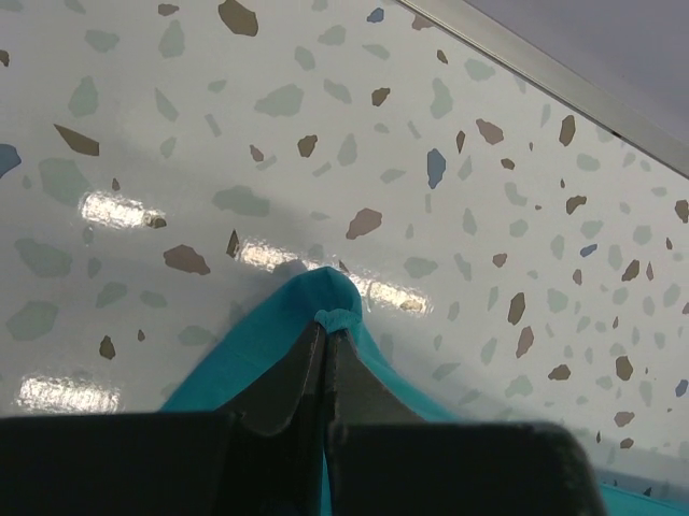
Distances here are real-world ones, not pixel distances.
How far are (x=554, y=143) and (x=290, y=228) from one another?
0.587 feet

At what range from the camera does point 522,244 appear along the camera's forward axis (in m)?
0.26

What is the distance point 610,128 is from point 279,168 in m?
0.23

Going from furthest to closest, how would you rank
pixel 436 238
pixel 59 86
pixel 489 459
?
pixel 436 238 > pixel 59 86 > pixel 489 459

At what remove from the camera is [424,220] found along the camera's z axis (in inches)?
9.21

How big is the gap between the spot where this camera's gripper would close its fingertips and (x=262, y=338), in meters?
0.07

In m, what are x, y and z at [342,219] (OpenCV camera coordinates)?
(-0.004, -0.021, 0.217)

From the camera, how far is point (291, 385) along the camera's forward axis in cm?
8.8

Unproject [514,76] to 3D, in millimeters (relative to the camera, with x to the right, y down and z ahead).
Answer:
(97, -111, 249)

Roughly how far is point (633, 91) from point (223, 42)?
26.4 cm

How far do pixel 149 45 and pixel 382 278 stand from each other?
15.4cm

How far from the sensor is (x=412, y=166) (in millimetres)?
229

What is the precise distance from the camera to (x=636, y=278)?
300 mm

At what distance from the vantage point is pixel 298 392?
0.276 ft

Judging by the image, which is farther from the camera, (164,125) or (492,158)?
(492,158)

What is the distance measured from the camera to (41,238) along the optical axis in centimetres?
17.0

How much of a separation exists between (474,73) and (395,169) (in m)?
0.08

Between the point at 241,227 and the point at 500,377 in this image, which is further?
the point at 500,377

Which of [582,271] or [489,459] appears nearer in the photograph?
[489,459]

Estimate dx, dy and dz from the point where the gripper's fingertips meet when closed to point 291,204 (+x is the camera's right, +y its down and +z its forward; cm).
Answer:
(-2.1, -5.2, 5.8)

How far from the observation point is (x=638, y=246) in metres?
0.30

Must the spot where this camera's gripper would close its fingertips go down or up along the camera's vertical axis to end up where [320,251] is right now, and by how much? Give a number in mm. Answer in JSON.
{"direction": "up", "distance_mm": 30}

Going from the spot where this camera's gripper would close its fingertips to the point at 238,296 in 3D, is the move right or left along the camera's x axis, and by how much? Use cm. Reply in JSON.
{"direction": "left", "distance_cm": 4.6}

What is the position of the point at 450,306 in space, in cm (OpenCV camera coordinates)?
(5.8, 2.6, 24.4)

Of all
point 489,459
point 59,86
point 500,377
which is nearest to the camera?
point 489,459

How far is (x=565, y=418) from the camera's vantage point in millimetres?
283
